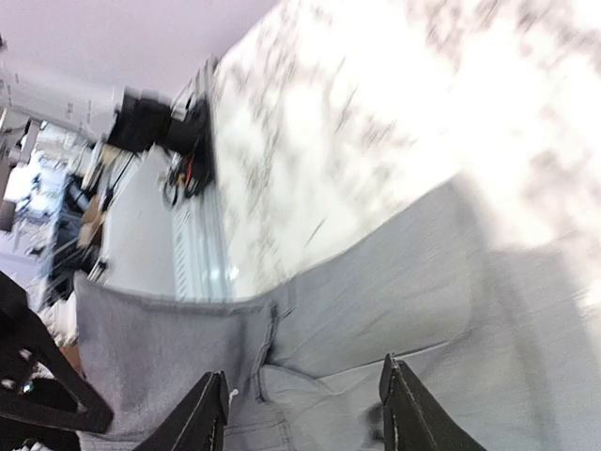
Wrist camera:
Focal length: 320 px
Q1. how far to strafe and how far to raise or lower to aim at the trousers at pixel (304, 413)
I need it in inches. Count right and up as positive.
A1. (0.4, -6.5)

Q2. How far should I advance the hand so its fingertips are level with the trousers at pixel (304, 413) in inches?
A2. 3.4

